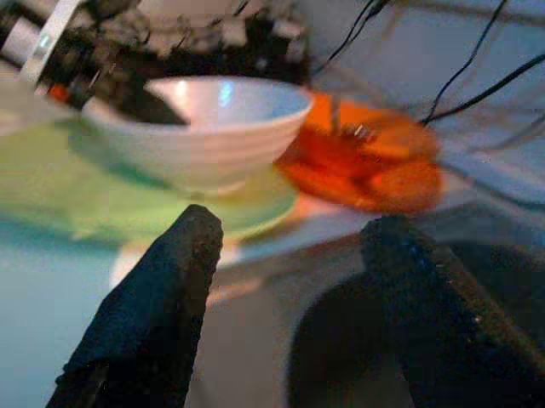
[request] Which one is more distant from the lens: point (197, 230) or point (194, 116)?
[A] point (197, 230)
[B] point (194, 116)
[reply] B
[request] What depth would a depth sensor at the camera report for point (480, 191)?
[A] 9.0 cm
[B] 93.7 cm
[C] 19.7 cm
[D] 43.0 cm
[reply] D
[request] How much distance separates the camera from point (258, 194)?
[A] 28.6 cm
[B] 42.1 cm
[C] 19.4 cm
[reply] A
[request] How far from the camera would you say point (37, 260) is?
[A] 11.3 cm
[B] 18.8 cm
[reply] B
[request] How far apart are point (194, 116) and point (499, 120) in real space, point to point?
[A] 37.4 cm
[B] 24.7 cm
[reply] A
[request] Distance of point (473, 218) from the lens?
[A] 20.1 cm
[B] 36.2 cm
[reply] B
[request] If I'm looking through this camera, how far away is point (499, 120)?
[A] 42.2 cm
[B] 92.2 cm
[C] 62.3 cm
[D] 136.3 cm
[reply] A
